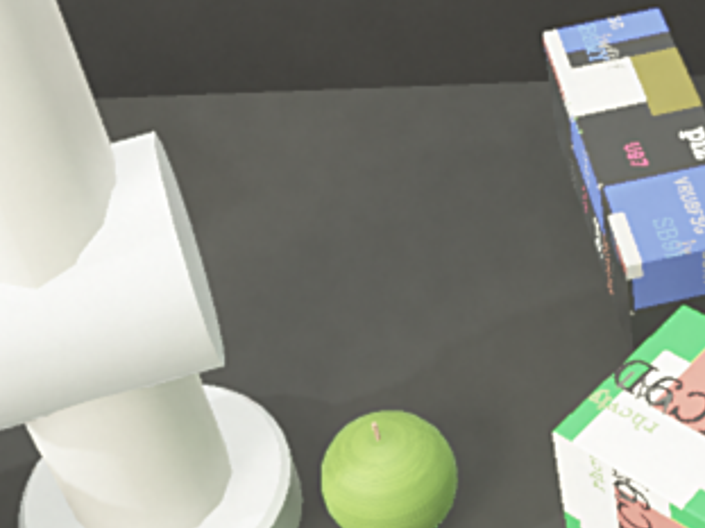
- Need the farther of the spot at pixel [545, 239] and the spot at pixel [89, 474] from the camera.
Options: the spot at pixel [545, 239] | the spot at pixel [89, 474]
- the spot at pixel [545, 239]
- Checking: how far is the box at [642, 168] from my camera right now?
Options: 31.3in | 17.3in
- 31.3in
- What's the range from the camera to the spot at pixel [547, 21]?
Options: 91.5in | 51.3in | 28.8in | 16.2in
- 51.3in
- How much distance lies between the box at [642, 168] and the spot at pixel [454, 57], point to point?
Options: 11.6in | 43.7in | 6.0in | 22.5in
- 22.5in
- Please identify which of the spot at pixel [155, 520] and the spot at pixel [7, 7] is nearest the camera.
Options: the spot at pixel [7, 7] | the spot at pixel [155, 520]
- the spot at pixel [7, 7]
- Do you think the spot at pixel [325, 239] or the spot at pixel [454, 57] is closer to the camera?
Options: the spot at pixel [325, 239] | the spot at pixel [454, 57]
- the spot at pixel [325, 239]
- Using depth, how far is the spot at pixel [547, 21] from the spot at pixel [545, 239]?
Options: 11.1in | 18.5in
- 18.5in
